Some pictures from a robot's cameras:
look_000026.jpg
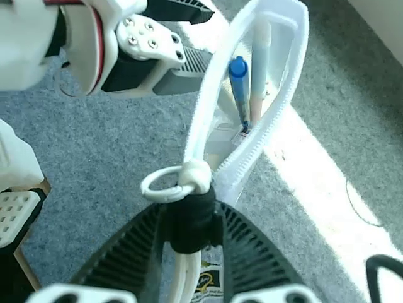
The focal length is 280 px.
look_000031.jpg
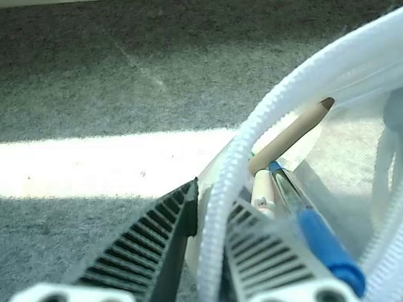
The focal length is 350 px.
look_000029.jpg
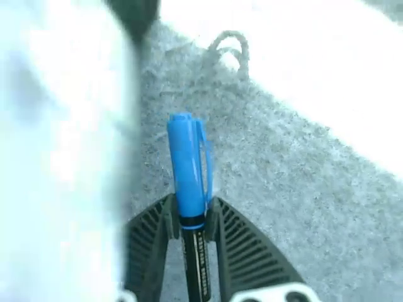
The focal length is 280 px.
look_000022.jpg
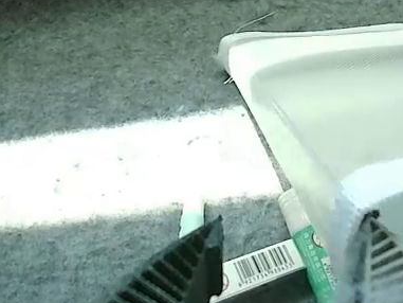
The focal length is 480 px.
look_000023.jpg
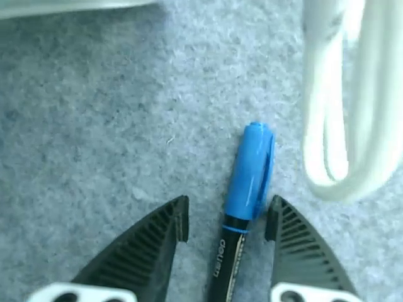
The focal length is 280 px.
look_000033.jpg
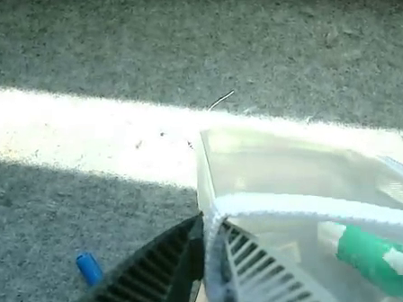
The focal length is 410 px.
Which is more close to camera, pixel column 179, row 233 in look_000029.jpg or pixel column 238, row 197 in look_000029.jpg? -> Pixel column 179, row 233 in look_000029.jpg
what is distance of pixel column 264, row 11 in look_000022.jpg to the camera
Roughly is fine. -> 35 centimetres
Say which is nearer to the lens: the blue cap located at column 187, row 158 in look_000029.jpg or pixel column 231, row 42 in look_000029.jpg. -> The blue cap located at column 187, row 158 in look_000029.jpg
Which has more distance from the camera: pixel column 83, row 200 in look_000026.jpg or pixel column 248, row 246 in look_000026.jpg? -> Pixel column 83, row 200 in look_000026.jpg
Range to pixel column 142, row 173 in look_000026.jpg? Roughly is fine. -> 32 centimetres
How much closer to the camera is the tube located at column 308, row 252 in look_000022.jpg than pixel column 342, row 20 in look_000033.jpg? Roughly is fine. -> 11 centimetres
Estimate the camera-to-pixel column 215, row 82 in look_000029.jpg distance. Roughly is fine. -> 19 centimetres
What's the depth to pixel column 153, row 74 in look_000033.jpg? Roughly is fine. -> 32 centimetres
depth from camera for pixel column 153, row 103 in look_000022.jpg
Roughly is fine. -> 30 centimetres
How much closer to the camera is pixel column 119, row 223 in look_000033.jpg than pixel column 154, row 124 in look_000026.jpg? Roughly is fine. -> 5 centimetres
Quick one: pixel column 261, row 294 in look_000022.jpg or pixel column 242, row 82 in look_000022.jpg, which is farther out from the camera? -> Pixel column 242, row 82 in look_000022.jpg
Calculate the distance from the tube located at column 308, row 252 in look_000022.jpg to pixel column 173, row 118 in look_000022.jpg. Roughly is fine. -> 12 centimetres
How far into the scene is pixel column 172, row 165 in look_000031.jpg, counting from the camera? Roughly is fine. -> 29 centimetres
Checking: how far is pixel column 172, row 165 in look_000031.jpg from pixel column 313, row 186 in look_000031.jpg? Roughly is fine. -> 11 centimetres
